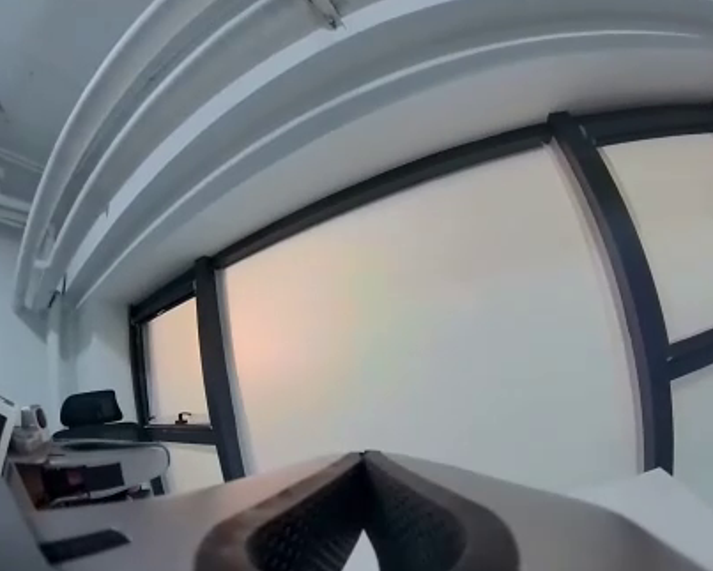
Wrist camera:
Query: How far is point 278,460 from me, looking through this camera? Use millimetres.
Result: Approximately 1088 millimetres
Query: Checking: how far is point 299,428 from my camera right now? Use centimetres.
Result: Approximately 107.7 centimetres
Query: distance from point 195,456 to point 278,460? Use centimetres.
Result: Approximately 65.7 centimetres
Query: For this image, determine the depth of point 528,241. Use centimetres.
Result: Approximately 85.9 centimetres
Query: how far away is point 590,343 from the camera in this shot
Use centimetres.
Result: Approximately 70.4 centimetres
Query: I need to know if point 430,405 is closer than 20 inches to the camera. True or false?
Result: False
